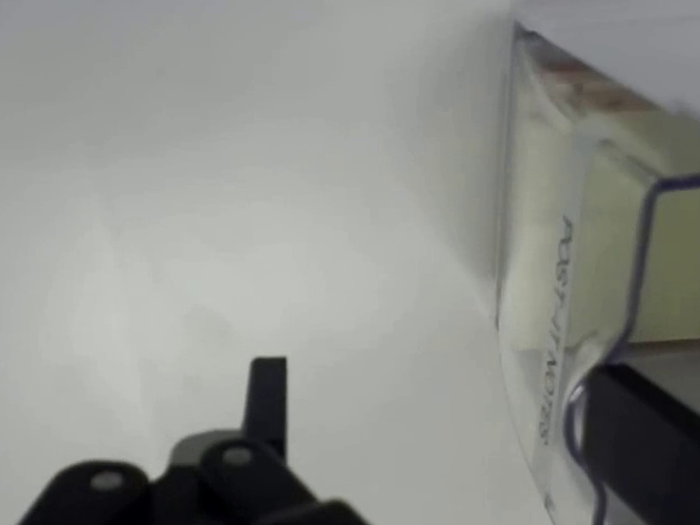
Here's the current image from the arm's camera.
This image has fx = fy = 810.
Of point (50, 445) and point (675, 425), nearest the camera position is point (675, 425).
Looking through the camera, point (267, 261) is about 28.5 centimetres away.
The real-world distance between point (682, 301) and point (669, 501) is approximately 4.6 centimetres.
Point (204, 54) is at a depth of 24.7 centimetres.
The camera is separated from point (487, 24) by 25.7 centimetres.
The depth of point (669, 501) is 13.4 centimetres.
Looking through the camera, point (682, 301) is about 16.5 centimetres away.
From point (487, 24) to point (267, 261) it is 10.5 centimetres.
